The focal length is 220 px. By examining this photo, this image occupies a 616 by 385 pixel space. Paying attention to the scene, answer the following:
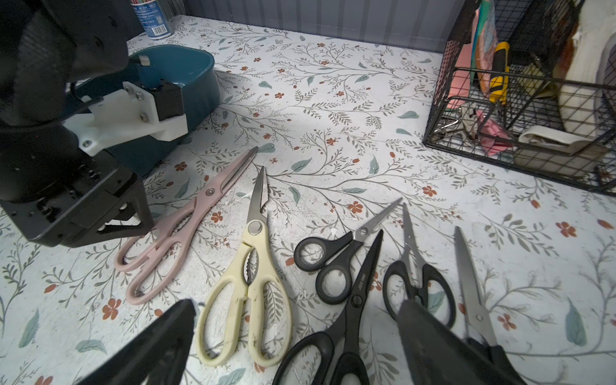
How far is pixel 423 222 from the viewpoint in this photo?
0.774 ft

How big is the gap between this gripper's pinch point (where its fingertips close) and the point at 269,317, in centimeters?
12.0

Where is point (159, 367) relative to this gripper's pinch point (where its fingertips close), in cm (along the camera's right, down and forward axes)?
(-4.4, 0.2, -2.7)

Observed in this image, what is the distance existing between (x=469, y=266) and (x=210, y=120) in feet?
1.27

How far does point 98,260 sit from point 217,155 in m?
0.17

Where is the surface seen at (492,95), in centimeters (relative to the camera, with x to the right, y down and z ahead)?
(28.2, -12.5, 31.2)

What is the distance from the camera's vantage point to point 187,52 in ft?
1.20

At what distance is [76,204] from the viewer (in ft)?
0.47

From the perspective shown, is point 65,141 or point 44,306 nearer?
point 65,141

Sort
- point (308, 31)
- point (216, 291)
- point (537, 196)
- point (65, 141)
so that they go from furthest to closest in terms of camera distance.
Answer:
point (308, 31), point (537, 196), point (216, 291), point (65, 141)

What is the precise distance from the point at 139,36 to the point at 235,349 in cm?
75.9

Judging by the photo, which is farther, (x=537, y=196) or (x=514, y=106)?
(x=514, y=106)

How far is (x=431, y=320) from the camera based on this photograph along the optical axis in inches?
3.09

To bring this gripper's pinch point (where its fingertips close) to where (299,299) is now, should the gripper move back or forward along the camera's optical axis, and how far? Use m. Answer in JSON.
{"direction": "forward", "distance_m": 0.107}

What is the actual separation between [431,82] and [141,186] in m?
0.45

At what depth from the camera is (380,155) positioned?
0.29 m

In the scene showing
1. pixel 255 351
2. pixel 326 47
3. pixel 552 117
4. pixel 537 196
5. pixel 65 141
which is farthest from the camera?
pixel 326 47

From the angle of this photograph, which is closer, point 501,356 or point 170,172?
point 501,356

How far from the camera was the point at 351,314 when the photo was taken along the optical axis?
0.19 metres

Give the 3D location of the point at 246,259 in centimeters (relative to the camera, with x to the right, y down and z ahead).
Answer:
(-5.4, 6.7, 22.0)

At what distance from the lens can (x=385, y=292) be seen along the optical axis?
0.20 m

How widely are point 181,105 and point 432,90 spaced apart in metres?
0.38

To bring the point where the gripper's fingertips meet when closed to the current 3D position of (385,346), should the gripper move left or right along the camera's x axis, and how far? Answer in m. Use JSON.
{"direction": "right", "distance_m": 0.071}

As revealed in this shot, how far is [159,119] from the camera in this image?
0.648 ft

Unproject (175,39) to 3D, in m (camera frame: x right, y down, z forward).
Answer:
(-0.320, -0.362, 0.561)

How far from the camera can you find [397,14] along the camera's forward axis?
45.3 centimetres

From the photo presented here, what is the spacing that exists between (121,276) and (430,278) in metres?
0.31
